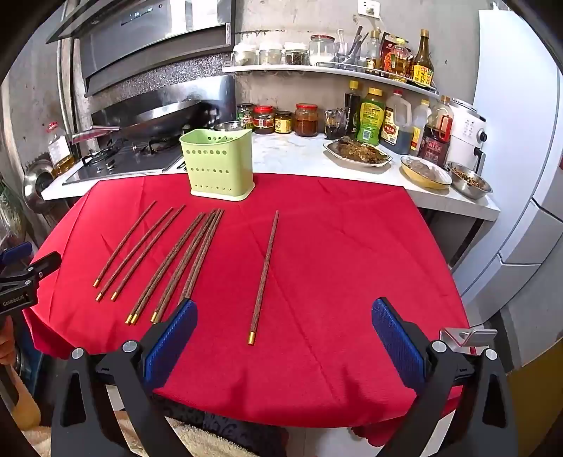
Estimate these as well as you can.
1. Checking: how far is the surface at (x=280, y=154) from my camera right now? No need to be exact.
Around 64 cm
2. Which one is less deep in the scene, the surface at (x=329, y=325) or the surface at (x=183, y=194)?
The surface at (x=329, y=325)
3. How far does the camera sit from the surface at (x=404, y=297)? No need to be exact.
Around 28 cm
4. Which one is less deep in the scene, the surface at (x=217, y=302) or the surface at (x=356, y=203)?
The surface at (x=217, y=302)
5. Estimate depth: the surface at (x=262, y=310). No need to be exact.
Around 27 cm
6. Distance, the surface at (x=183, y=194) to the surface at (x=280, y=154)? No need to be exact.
Around 33 cm
